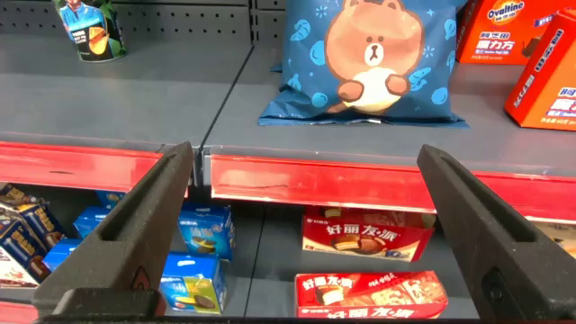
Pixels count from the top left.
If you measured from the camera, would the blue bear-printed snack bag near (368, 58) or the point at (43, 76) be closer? The blue bear-printed snack bag near (368, 58).
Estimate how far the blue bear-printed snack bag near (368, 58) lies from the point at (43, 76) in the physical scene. About 380 mm.
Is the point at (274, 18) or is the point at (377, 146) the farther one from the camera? The point at (274, 18).
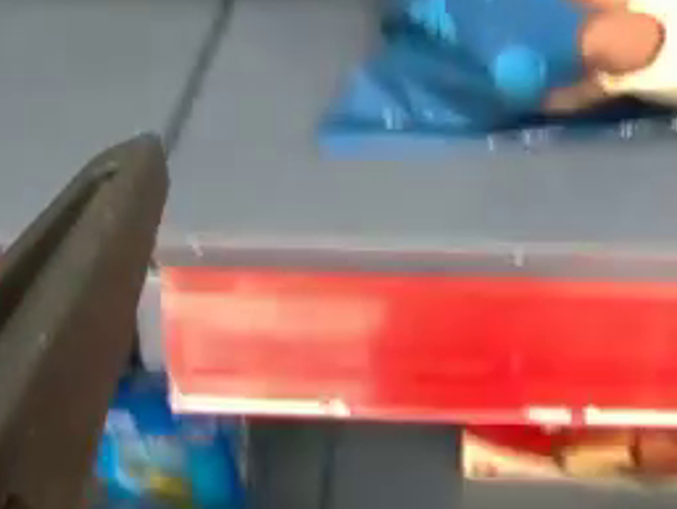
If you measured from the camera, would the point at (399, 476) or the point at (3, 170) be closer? The point at (3, 170).
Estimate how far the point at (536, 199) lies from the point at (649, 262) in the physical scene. About 33 mm.
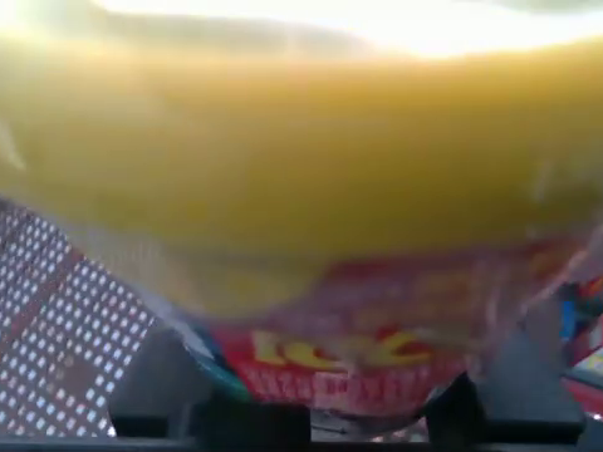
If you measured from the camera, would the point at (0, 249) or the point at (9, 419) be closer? The point at (9, 419).
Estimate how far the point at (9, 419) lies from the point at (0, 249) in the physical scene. About 146 mm.
